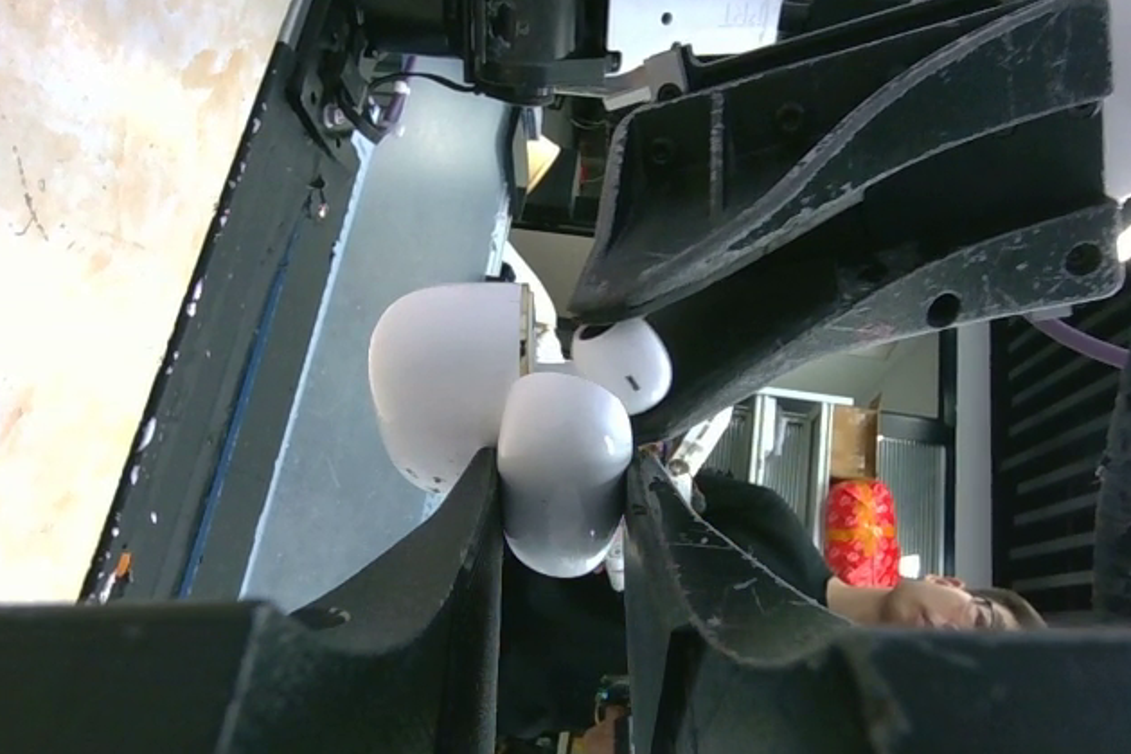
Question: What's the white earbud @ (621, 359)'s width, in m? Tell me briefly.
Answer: From the image, the width of the white earbud @ (621, 359) is estimated at 0.018 m.

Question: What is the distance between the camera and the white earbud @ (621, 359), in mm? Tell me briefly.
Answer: In this image, the depth of the white earbud @ (621, 359) is roughly 132 mm.

